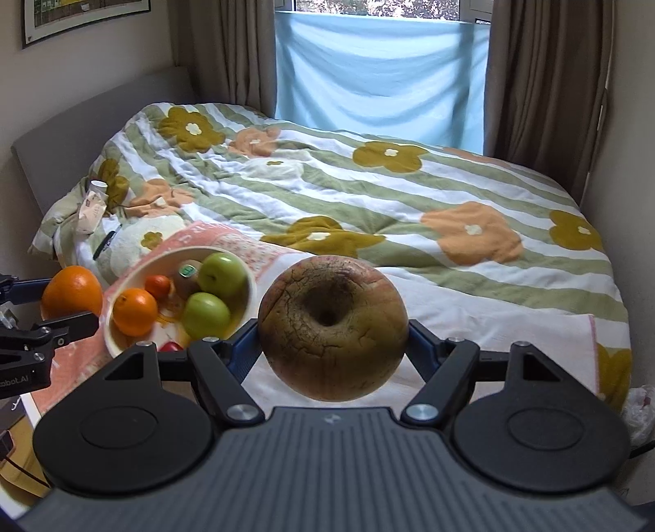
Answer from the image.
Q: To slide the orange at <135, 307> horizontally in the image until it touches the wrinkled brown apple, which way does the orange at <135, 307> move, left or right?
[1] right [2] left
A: [1]
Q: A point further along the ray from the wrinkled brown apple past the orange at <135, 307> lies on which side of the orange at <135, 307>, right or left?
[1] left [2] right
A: [1]
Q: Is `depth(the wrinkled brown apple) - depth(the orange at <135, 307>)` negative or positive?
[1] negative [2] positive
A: [1]
